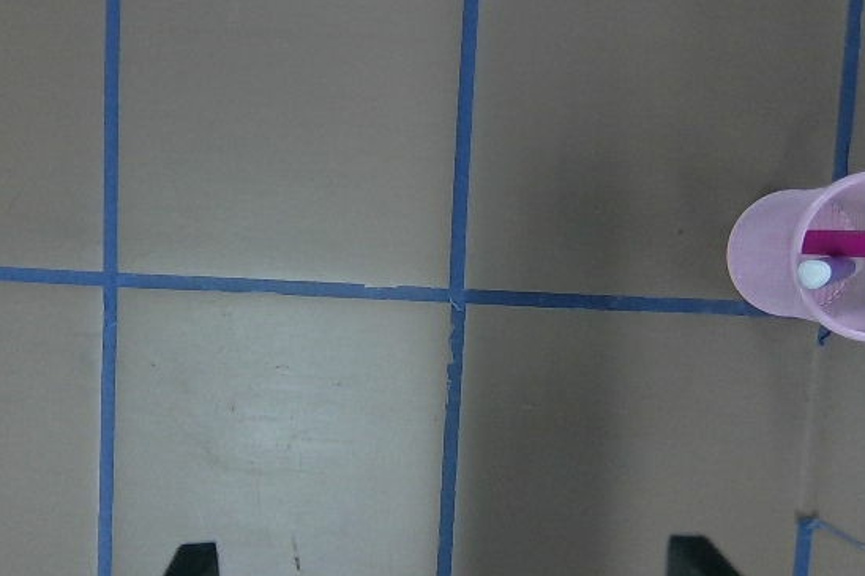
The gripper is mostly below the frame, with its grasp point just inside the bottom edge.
Depth aside, aligning with the cup at column 766, row 264 needs a move of 20.7 cm right and 4.3 cm up.
